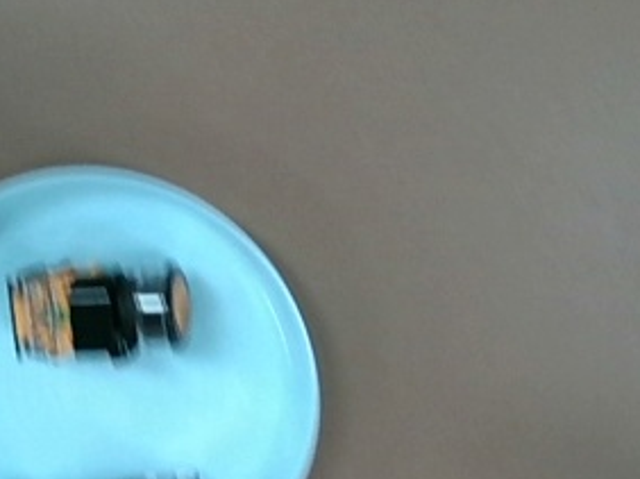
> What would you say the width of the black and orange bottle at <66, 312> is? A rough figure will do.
3 cm
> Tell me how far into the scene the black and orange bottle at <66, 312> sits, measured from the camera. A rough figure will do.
35 cm
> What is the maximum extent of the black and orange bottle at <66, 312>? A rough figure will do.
7 cm
